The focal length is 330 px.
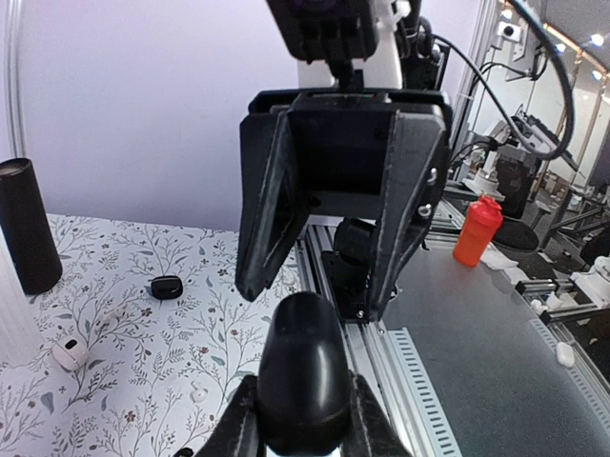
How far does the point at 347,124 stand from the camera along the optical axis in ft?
0.44

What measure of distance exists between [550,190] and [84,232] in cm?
480.1

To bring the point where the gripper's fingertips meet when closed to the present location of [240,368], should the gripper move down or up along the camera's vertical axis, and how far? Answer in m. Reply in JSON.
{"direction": "down", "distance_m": 0.142}

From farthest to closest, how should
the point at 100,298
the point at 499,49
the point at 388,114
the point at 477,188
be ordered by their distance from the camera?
1. the point at 477,188
2. the point at 499,49
3. the point at 100,298
4. the point at 388,114

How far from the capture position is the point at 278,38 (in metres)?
0.55

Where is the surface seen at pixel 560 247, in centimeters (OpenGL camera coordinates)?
(270.1, -23.6, -264.7)

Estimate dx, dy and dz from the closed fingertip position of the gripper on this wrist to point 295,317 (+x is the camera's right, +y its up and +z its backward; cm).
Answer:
(-0.2, 2.4, -0.1)

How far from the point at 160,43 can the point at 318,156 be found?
0.56 m

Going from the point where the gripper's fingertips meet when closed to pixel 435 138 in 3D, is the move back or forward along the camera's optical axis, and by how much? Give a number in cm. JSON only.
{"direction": "forward", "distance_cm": 2.2}

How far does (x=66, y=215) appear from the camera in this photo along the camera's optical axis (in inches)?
24.38

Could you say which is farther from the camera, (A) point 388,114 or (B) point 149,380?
(B) point 149,380

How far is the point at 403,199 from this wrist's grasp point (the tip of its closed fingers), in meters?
0.07

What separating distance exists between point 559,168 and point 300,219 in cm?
470.8

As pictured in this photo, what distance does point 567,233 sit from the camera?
2636mm

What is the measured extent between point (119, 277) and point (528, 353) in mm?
769

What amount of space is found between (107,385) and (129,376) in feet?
0.11

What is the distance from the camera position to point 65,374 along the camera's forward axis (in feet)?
1.04

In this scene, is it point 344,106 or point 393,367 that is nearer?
point 344,106

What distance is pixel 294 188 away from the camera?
158 mm

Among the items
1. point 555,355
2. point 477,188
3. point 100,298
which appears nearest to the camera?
point 100,298

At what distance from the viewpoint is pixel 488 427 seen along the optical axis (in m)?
0.35

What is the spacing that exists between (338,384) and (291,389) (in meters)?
0.01

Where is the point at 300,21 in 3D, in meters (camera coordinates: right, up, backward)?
(0.000, 0.071, -0.098)

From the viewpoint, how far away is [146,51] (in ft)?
1.72

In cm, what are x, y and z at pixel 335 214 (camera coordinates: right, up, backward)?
(1.9, 0.5, -17.7)

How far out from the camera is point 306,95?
0.484 ft

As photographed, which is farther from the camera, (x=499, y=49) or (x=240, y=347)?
(x=499, y=49)
